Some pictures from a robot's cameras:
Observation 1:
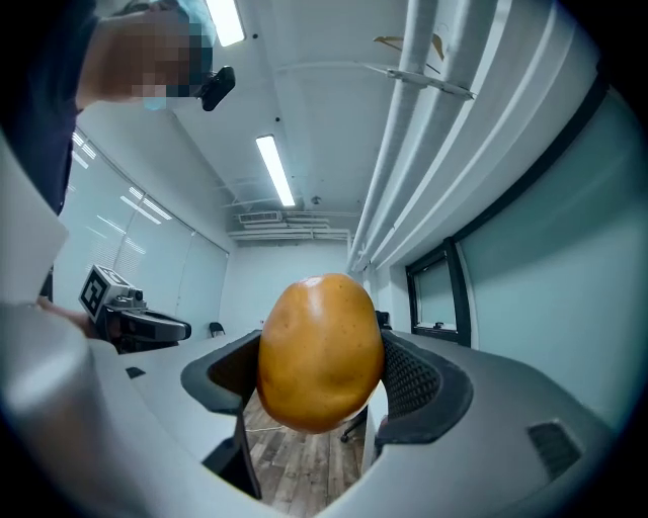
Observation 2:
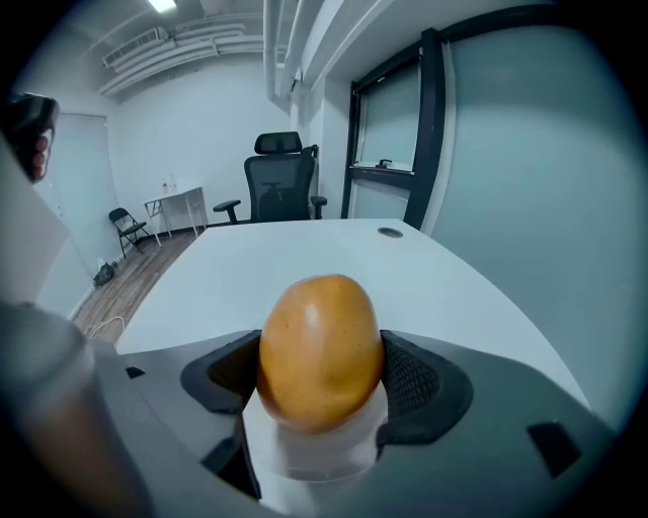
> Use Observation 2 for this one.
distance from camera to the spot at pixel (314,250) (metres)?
From where the picture was taken, the spot at pixel (314,250) is about 0.30 meters away.
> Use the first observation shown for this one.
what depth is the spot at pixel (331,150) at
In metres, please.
The spot at pixel (331,150) has a depth from the camera of 2.11 meters.
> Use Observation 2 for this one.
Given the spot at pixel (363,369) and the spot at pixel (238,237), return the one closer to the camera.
The nearer to the camera, of the spot at pixel (363,369) and the spot at pixel (238,237), is the spot at pixel (363,369).
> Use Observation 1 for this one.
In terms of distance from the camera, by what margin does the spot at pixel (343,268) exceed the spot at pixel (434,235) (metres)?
Taking the spot at pixel (434,235) as the reference, the spot at pixel (343,268) is farther away by 2.29 meters.
